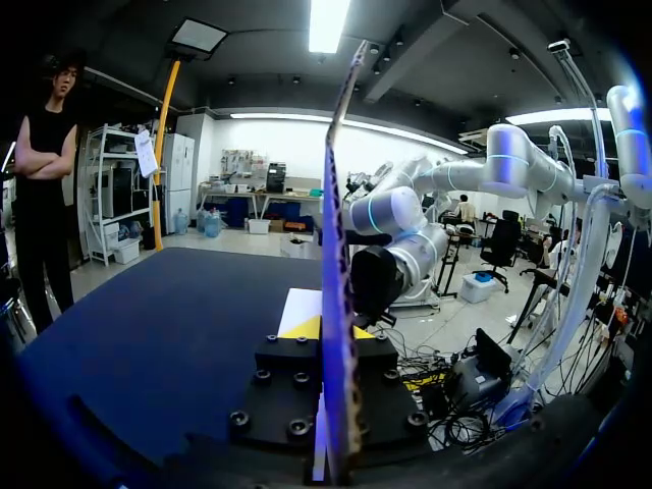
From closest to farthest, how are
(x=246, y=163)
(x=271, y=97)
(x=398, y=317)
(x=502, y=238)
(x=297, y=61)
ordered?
(x=398, y=317) < (x=502, y=238) < (x=297, y=61) < (x=271, y=97) < (x=246, y=163)

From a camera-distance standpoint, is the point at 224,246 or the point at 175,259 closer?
the point at 175,259

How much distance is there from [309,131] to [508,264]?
4.739 m

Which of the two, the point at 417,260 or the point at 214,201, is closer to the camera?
the point at 417,260

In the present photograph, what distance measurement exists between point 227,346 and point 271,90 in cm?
507.9

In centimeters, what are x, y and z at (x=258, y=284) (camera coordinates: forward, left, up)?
(52.3, 17.8, -11.8)

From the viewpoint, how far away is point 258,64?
9.767 feet

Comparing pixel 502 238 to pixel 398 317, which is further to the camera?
pixel 502 238

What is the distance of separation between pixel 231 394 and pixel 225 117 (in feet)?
18.671

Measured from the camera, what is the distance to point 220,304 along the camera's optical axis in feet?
1.336

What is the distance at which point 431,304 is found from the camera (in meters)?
1.828

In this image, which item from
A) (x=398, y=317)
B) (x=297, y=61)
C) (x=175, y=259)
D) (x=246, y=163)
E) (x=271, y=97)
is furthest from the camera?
(x=246, y=163)

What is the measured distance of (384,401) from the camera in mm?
52

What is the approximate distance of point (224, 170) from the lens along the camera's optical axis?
450.7cm

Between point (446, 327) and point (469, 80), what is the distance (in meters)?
3.897

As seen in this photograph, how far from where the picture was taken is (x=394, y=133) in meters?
4.628

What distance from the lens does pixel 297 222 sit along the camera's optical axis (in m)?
4.435

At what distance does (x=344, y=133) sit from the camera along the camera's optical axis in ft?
14.842

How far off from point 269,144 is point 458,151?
497.9cm

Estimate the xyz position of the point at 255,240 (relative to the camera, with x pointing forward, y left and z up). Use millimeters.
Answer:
(3576, 1254, -36)

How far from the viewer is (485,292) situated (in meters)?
1.953

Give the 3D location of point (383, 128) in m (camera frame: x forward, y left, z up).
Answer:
(4.537, -1.328, 2.624)

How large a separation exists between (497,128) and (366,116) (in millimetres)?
4512
